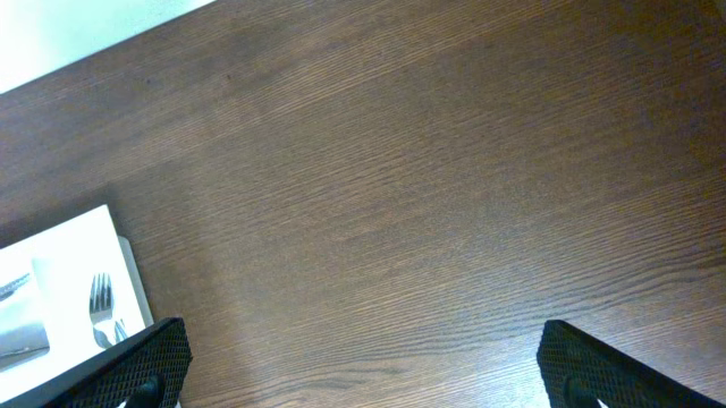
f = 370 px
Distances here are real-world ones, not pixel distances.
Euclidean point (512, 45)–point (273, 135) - 0.25 m
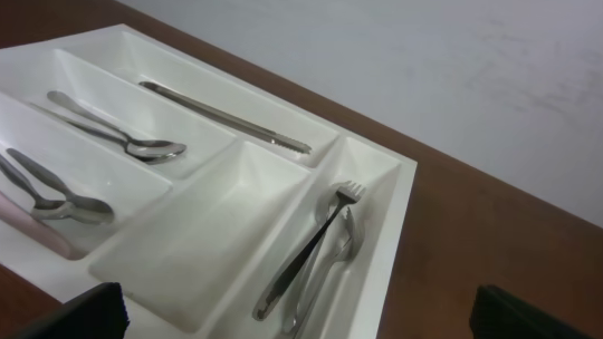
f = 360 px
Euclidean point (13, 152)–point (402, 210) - 0.36 m
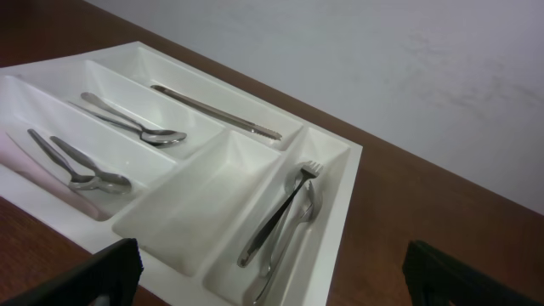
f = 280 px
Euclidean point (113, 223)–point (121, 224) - 0.01 m
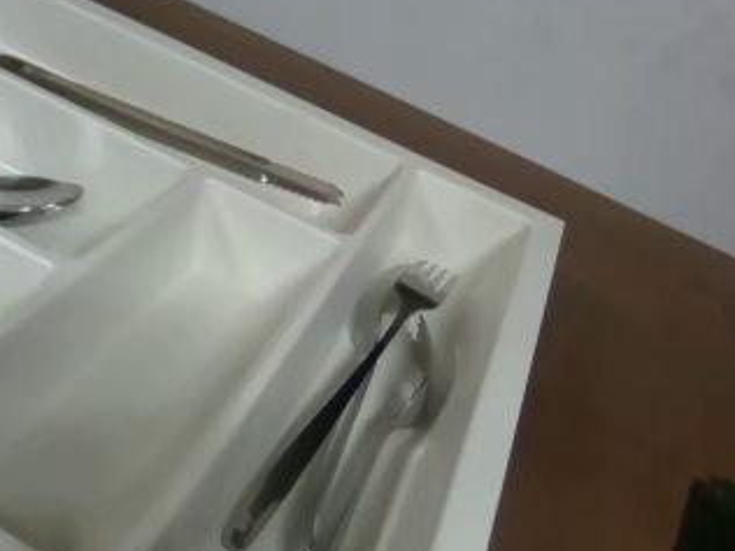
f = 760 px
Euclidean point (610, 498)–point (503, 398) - 0.10 m
